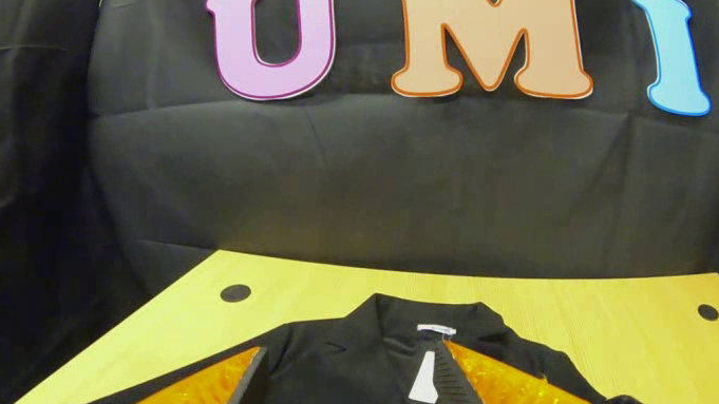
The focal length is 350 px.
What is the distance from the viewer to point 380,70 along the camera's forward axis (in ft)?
1.924

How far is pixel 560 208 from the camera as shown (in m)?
0.584

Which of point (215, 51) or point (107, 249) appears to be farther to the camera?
point (107, 249)

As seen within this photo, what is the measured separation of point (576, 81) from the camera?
0.516 m

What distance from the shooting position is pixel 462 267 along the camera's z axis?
0.656m

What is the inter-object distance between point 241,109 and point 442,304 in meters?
0.545

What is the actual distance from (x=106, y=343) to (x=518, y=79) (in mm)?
830

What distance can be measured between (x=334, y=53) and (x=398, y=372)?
1.927 feet

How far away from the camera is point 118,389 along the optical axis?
28.3 cm

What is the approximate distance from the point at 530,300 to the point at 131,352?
617 millimetres

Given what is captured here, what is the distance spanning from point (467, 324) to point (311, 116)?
48.1cm

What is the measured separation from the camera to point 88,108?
2.271 ft

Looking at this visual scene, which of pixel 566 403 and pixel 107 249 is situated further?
pixel 107 249

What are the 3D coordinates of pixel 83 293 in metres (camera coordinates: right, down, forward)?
(-0.730, 0.256, 0.675)

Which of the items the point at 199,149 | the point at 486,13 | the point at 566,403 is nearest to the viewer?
the point at 566,403

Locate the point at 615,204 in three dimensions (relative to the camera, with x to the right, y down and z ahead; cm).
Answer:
(50.2, -1.1, 55.1)

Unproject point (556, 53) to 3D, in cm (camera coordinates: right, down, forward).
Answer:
(36.0, -31.7, 51.0)

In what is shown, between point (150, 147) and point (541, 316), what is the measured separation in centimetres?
86.9

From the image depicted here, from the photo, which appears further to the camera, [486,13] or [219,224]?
[219,224]

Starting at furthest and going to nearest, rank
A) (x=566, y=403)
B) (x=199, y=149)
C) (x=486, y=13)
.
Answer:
(x=199, y=149) > (x=486, y=13) > (x=566, y=403)

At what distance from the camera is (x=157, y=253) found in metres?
0.790

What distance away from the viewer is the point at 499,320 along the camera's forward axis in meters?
0.407

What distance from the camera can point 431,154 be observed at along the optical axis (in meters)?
0.612
